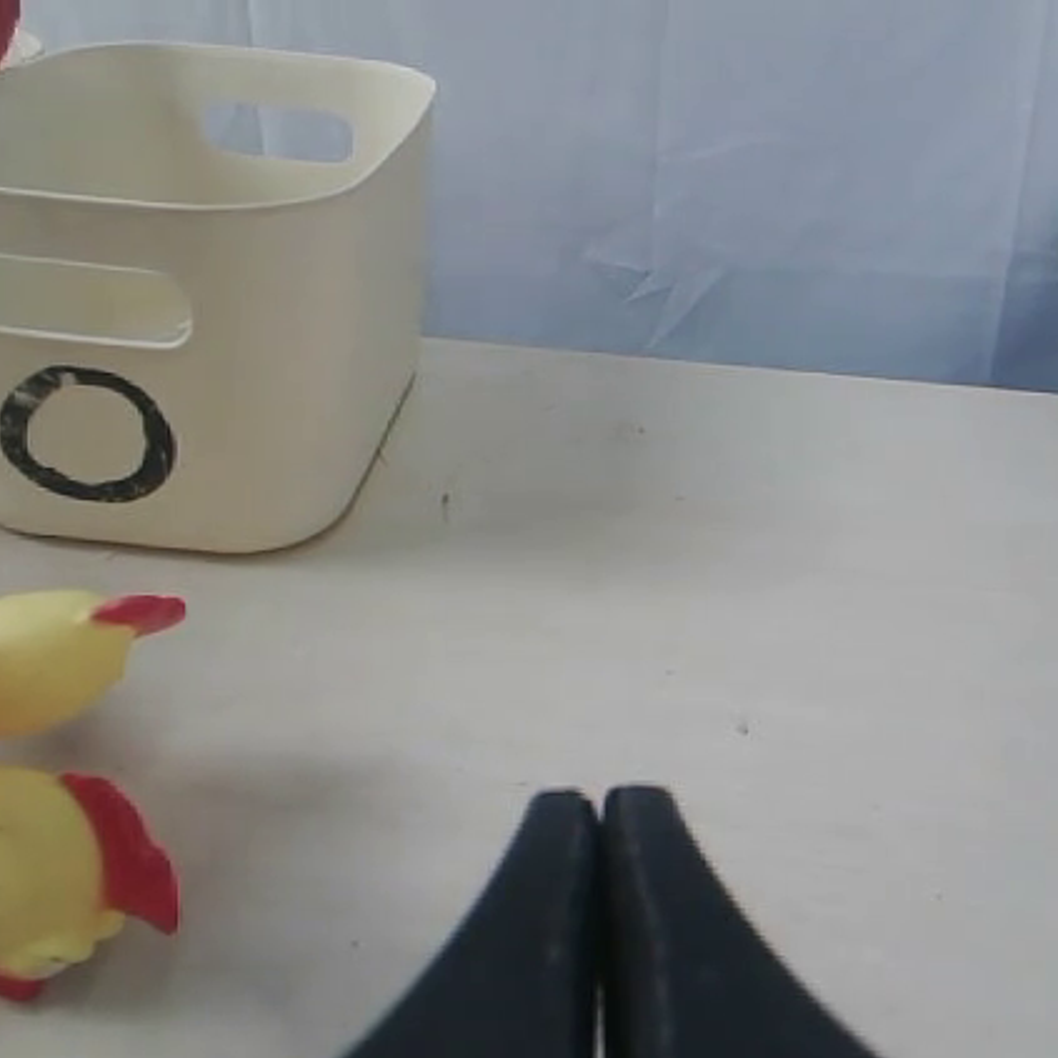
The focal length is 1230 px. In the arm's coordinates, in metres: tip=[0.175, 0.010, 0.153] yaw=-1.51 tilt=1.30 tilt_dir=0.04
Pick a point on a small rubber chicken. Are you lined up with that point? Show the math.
Small rubber chicken: pixel (8, 869)
Where the gripper would land if lowered vertically: below the image
Error right in the image ≈ -0.125 m
Error up in the image ≈ 0.117 m
Image right, in the arm's axes = (cos(yaw), sin(yaw)) = (cos(-1.51), sin(-1.51)) = (0.061, -0.998)
Image up, in the arm's axes = (-sin(yaw), cos(yaw)) = (0.998, 0.061)
Move = error right × image right + error up × image up = -0.125 × (0.061, -0.998) + 0.117 × (0.998, 0.061) = (0.109, 0.132) m
Target = tip + move = (0.175, 0.010) + (0.109, 0.132) = (0.284, 0.142) m
Distance to move = √(0.109² + 0.132²) = 0.171 m
Lined up (within 0.02 m)? 0.171 ≥ 0.02, so no
